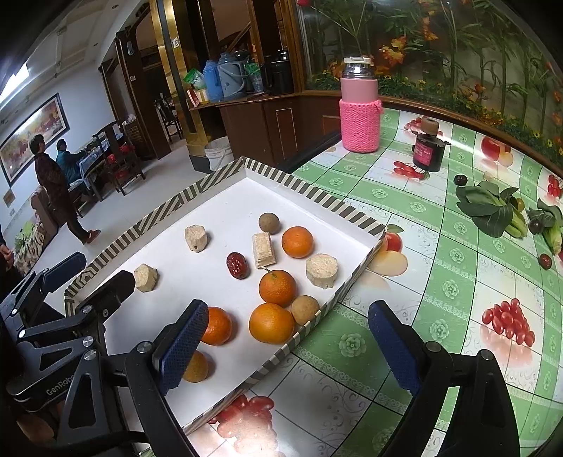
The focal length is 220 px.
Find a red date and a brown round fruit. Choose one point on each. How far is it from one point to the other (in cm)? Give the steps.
Red date: pixel (238, 265), depth ≈ 20.0 cm
Brown round fruit: pixel (269, 222), depth ≈ 22.7 cm
Offset across the image ≈ 5.1 cm
Depth offset = 22.7 − 20.0 = 2.7 cm
Distance = √(offset across the image² + depth offset²) = √(5.1² + 2.7²) = 5.8 cm
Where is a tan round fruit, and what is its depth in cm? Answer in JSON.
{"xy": [304, 309], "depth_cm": 15.9}
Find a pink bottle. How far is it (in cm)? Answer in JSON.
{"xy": [360, 116], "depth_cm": 31.9}
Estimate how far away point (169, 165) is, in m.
2.583
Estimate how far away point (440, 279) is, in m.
0.179
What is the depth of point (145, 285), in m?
0.194
